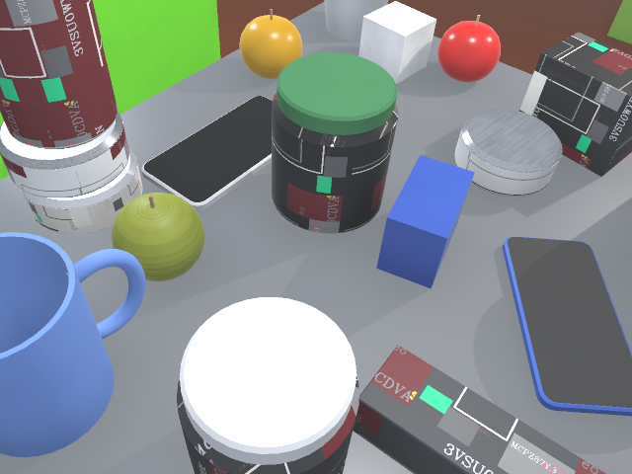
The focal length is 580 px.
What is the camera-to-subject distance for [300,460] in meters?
0.24

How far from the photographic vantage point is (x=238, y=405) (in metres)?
0.24

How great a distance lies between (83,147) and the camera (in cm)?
39.3

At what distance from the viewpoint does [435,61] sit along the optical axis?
2.074 ft

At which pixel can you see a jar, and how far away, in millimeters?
(332, 140), 378 millimeters

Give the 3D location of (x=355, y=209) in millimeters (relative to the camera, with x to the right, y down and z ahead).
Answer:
(29, -20, 427)

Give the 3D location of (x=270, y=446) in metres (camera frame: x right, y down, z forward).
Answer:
(-0.018, 0.084, 0.231)

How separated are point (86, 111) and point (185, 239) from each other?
106 millimetres

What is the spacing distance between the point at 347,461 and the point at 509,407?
108mm

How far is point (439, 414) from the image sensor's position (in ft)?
1.01

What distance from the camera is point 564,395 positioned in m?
0.35

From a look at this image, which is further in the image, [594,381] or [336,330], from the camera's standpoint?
[594,381]

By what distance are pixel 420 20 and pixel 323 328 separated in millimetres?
420

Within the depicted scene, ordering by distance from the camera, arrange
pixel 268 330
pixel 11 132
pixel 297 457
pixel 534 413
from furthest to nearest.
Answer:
pixel 11 132
pixel 534 413
pixel 268 330
pixel 297 457

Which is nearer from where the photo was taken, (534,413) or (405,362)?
(405,362)

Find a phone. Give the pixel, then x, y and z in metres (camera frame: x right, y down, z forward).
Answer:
(216, 155), at (-0.084, -0.069, 0.491)

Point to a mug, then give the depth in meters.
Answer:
[61, 355], 0.280 meters

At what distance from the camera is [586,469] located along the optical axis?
0.962ft

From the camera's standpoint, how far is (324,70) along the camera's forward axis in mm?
404

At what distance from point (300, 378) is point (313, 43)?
0.48 meters
